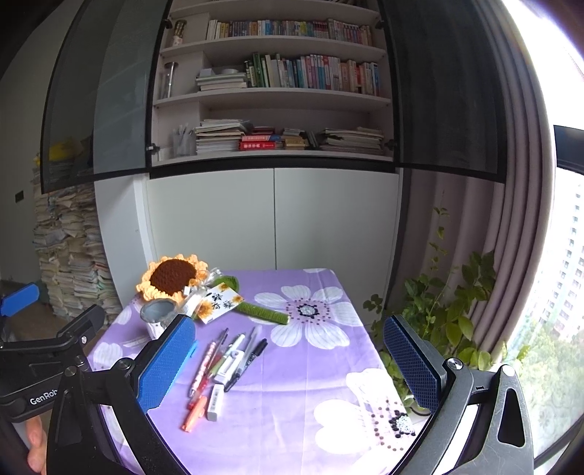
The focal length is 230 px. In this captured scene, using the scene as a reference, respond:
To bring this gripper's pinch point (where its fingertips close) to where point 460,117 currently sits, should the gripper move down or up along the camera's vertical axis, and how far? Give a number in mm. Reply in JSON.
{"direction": "up", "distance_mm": 439}

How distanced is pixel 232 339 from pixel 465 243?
2.358 ft

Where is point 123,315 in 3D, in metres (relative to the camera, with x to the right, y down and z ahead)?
(-0.419, 0.163, 0.433)

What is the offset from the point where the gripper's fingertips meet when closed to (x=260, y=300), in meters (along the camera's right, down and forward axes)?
(-0.076, 0.086, 0.412)

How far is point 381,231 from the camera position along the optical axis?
2.990 ft

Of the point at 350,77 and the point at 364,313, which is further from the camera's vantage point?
the point at 364,313

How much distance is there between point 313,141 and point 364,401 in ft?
3.219

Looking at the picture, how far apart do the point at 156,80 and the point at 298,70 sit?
618 millimetres

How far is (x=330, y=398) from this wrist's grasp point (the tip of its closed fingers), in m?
0.247

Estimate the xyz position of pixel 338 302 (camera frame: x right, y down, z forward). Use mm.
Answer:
(117, 127, 528)

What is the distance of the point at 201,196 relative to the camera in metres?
0.788

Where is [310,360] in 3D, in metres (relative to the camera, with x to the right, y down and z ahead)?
(0.035, 0.193, 0.361)

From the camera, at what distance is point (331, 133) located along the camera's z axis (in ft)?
2.855

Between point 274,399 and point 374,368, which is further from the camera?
point 374,368

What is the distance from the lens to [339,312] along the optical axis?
0.493 meters

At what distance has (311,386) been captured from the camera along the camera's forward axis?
0.998 feet

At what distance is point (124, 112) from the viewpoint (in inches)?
20.21

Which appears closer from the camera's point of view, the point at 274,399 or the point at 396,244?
the point at 274,399

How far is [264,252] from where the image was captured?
89.4 centimetres

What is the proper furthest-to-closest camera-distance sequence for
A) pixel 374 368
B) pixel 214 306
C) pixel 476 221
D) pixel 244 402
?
pixel 476 221, pixel 214 306, pixel 374 368, pixel 244 402

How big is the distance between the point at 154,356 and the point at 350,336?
15.99 inches

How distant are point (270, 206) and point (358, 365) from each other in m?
0.639

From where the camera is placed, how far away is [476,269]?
19.43 inches

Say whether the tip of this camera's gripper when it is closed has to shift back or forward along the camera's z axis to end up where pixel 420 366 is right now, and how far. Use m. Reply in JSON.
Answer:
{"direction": "back", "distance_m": 0.060}

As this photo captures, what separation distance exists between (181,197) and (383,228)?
0.835 m

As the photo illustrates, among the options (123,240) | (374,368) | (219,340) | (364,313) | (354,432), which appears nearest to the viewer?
(354,432)

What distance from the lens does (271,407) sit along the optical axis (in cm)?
26.7
